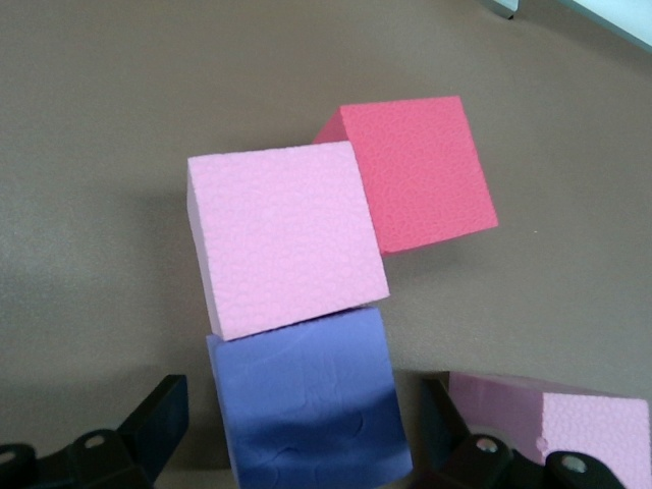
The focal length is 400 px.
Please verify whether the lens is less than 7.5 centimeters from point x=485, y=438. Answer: No
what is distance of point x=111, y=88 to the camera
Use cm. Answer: Roughly 18.3 centimeters from the viewpoint.
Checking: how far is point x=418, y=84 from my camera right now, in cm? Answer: Its depth is about 24.1 centimeters.
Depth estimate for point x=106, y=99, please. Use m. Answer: That's 0.181 meters.
